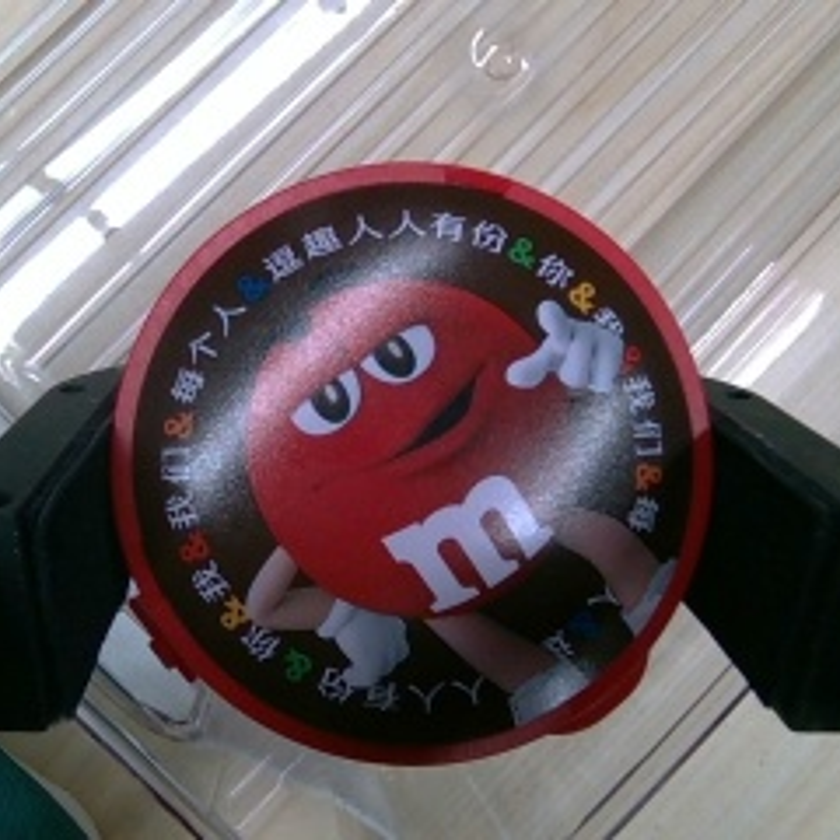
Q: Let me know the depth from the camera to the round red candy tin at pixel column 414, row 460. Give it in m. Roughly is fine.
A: about 0.08 m
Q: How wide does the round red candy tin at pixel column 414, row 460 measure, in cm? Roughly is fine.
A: about 7 cm
